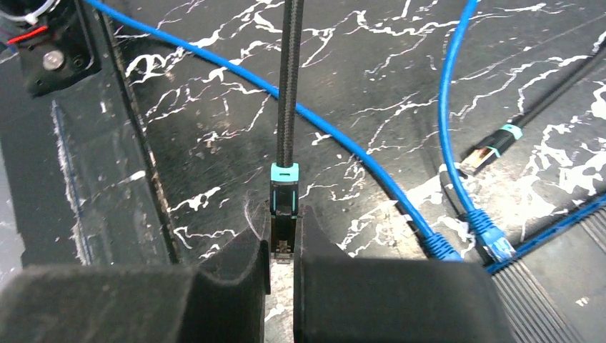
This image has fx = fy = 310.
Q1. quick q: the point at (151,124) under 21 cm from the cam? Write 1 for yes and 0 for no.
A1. 0

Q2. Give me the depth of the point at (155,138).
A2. 25.5 cm.

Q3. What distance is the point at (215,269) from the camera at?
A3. 7.3 cm.

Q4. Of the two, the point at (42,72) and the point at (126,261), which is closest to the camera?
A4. The point at (126,261).

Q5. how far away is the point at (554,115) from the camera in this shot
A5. 21.4 cm.

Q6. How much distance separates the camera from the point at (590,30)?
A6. 22.3 cm.

